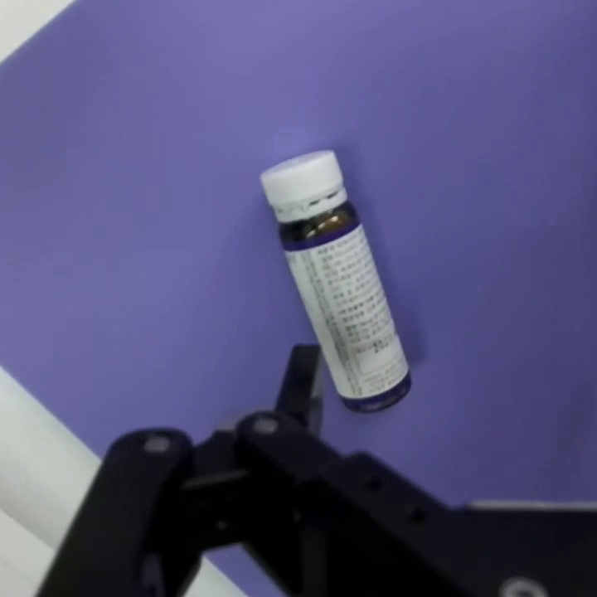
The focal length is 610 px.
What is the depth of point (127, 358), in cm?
20.0
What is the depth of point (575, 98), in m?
0.180
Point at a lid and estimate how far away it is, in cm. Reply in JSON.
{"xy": [303, 179], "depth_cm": 16.6}
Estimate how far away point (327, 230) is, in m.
0.170
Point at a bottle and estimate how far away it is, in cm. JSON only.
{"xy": [322, 230], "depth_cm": 16.9}
